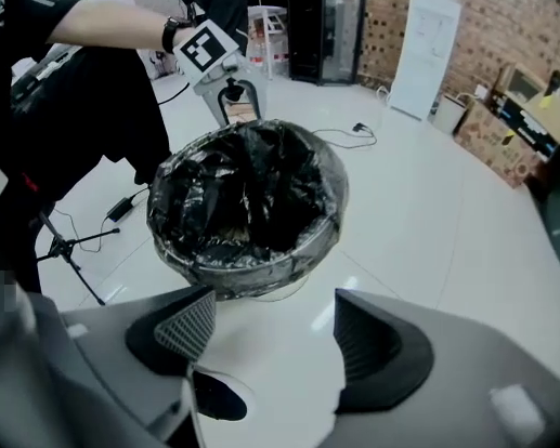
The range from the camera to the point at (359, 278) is 16 inches.
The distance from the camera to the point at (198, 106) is 43 inches.
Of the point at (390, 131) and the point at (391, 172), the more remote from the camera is the point at (390, 131).
